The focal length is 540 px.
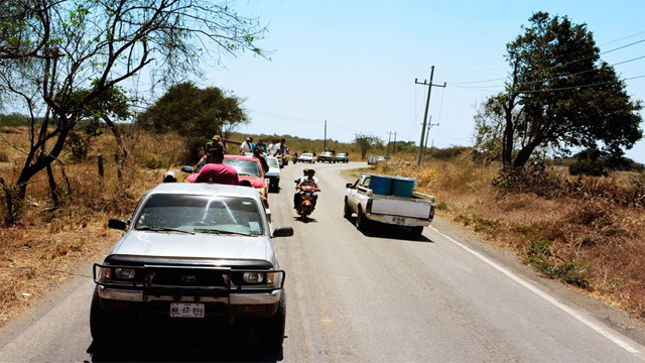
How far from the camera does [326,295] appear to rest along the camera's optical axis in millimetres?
7242

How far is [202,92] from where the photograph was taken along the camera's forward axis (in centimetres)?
5094

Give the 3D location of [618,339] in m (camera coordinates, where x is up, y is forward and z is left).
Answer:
(-1.93, 6.56, -3.62)

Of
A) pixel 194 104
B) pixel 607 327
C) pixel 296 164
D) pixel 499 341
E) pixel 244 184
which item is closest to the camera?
pixel 499 341

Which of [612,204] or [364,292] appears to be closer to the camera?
[364,292]

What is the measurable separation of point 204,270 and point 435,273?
5615 millimetres

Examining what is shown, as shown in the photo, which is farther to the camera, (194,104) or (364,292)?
(194,104)

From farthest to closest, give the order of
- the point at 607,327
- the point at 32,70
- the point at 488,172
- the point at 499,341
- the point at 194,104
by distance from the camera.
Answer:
the point at 194,104, the point at 488,172, the point at 32,70, the point at 607,327, the point at 499,341

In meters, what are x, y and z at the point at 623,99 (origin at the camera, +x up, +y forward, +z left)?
(4.34, 28.31, -15.89)

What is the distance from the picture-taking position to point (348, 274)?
340 inches

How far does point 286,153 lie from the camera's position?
39.4 metres

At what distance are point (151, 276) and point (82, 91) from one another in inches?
409

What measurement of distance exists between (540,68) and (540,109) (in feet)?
8.41

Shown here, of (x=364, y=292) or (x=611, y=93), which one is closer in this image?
(x=364, y=292)

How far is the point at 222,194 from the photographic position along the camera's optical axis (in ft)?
20.7

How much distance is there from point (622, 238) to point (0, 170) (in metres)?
15.2

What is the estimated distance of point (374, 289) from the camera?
7.79m

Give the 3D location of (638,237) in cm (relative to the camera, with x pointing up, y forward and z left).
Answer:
(-123, 1181, -696)

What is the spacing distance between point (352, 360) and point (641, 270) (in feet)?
24.2

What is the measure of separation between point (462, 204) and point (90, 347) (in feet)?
59.7

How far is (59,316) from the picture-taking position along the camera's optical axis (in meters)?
5.86

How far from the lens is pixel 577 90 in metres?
29.0

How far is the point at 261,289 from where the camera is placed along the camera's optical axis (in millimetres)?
4832
